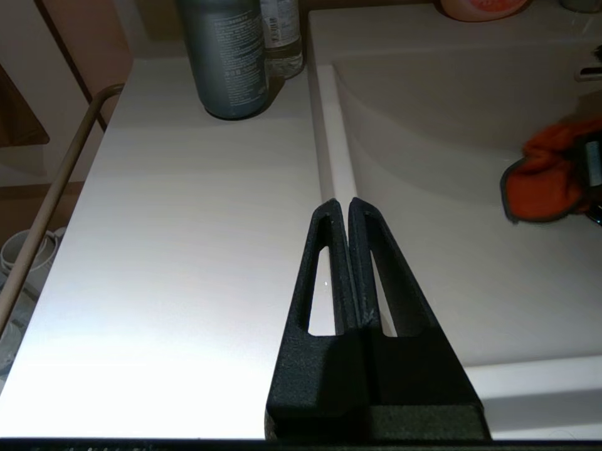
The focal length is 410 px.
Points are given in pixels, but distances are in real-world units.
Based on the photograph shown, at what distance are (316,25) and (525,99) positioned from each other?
24.8cm

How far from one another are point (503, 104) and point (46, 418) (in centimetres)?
50.2

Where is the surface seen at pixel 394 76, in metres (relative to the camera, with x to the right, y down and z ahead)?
(0.098, -0.157, 0.427)

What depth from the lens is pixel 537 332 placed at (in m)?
0.318

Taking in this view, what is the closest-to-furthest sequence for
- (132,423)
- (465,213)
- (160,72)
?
1. (132,423)
2. (465,213)
3. (160,72)

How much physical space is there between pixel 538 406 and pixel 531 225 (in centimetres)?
23.5

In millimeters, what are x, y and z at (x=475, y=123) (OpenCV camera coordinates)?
(197, -115, 456)

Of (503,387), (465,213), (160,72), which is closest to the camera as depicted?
(503,387)

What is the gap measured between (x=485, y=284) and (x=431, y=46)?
248 millimetres

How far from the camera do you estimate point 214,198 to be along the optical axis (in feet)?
1.213

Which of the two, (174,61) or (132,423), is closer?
(132,423)

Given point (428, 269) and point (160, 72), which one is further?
point (160, 72)

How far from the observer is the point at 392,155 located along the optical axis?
0.435m

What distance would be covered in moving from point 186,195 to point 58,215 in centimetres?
14.5

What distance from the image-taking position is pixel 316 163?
394mm

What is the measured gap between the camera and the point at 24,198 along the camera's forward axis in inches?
29.78

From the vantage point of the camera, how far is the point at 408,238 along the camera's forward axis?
0.379 meters

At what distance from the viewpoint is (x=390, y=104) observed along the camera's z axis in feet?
1.456

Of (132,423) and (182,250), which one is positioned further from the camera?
(182,250)

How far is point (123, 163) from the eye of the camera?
1.317ft

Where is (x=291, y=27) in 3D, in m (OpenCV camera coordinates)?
(-0.011, -0.220, 0.454)

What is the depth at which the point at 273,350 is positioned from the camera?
0.907 ft

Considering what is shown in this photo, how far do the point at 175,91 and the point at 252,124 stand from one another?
0.393 ft
